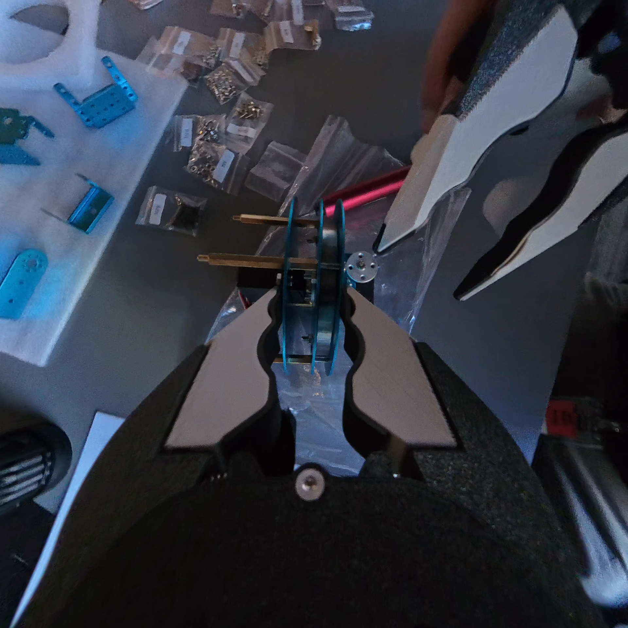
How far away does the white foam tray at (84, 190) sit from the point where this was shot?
25.4 cm.
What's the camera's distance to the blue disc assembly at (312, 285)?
The camera is 14.2 cm from the blue disc assembly at (312, 285).
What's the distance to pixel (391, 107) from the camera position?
That's 27.8 cm.
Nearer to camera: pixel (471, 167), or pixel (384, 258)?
Looks like pixel (471, 167).
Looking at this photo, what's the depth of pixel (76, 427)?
Roughly 22.8 cm from the viewpoint.
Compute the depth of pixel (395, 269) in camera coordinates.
Looks like 25.4 cm.
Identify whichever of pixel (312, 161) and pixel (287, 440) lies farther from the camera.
My answer is pixel (312, 161).
